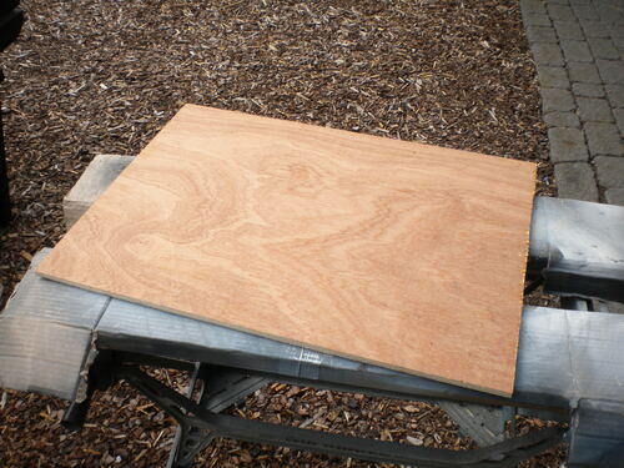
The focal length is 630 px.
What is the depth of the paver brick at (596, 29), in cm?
341.9
